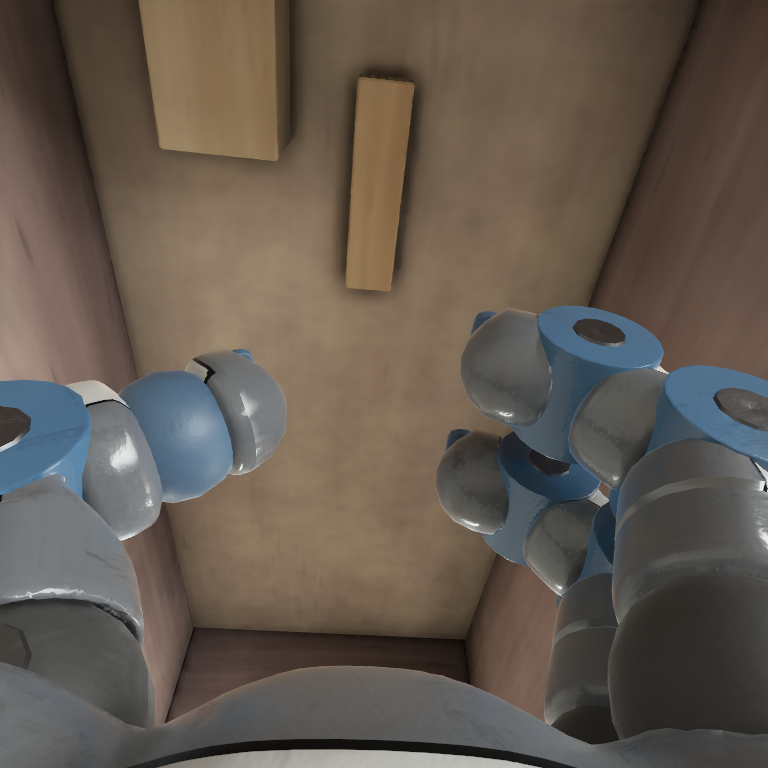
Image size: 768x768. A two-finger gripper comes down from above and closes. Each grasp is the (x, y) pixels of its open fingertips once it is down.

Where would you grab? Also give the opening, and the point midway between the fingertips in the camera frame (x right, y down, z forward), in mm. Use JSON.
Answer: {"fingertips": [[322, 184], [427, 194]], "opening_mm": 43, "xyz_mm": [-3, -79, 207]}

